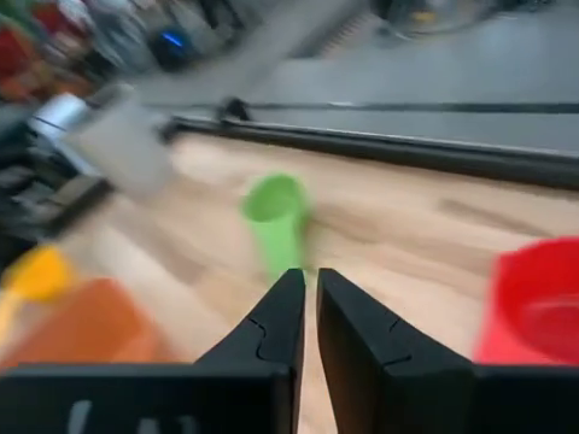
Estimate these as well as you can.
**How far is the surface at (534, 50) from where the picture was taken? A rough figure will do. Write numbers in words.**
two hundred twelve centimetres

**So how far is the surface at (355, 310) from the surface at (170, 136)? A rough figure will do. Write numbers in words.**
seventy-six centimetres

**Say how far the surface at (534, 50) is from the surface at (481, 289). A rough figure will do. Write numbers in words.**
two hundred thirty-eight centimetres

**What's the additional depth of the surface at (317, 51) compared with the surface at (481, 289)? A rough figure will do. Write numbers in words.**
three hundred twenty-two centimetres

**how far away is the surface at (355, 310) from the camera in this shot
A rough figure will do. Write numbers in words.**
eight centimetres

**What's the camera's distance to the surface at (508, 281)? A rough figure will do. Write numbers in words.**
twenty-four centimetres

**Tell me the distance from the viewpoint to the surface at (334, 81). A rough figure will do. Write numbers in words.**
two hundred eighty-six centimetres

